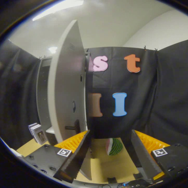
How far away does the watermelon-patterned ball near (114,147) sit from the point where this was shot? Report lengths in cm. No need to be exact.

~62cm.

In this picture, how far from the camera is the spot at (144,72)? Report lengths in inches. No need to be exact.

~31in.

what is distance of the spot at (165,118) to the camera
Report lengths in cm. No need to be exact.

~58cm.

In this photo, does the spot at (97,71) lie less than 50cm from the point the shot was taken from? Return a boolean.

False

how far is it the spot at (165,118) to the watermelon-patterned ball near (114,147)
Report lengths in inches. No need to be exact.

~23in.

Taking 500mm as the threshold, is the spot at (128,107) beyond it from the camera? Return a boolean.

True

